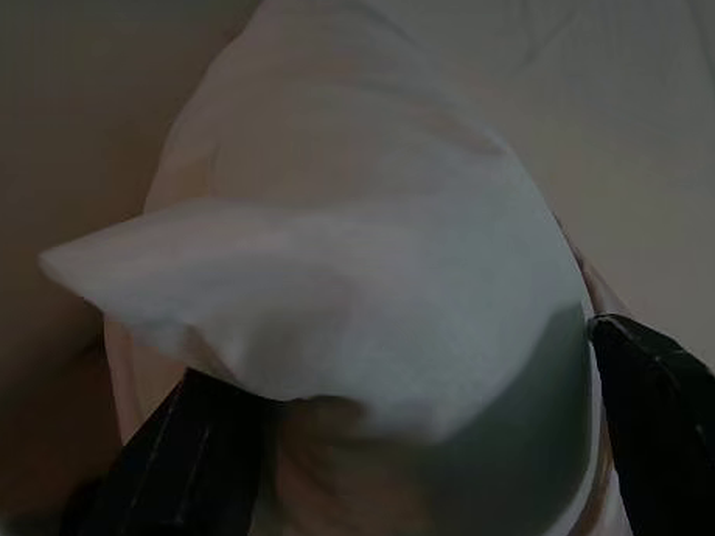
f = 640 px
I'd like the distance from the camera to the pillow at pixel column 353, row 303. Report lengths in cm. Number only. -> 7.3
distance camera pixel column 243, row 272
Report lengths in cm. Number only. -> 7.0
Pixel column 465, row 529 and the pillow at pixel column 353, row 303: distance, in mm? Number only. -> 42
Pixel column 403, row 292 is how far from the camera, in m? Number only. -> 0.076
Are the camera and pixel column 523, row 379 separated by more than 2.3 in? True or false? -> true
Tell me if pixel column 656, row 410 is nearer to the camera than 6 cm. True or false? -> false
